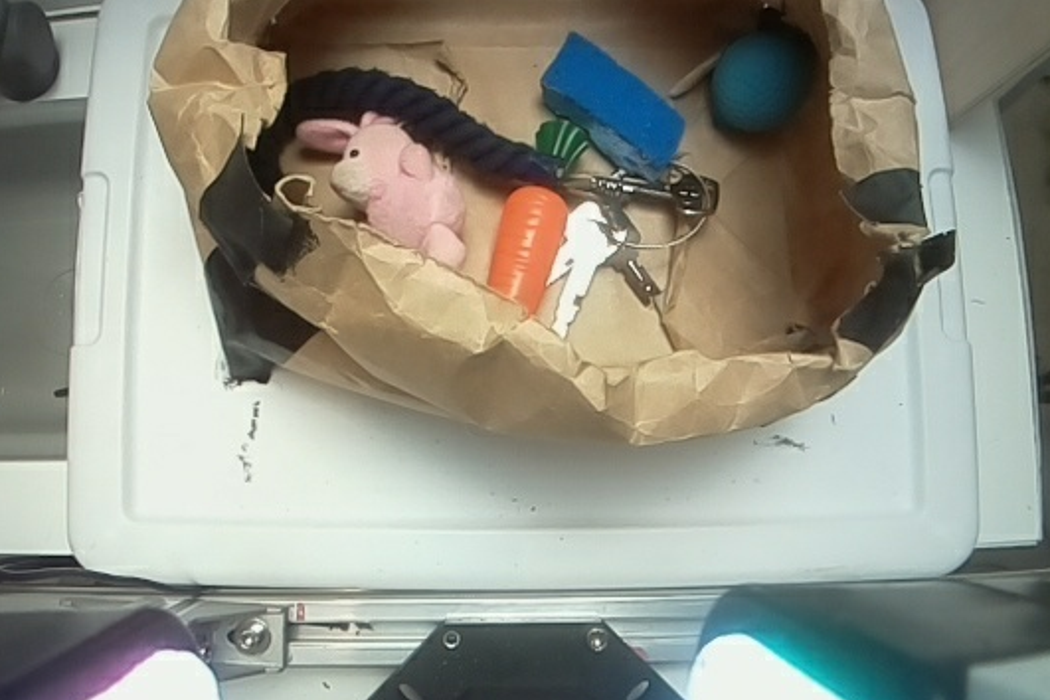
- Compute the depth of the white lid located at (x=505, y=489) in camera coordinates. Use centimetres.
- 28.4 cm
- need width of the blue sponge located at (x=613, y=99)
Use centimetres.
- 3.4 cm
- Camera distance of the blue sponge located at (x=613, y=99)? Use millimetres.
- 279 mm
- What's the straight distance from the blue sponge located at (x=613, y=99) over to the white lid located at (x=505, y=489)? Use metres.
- 0.176 m
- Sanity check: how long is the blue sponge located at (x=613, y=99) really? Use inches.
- 2.7 in
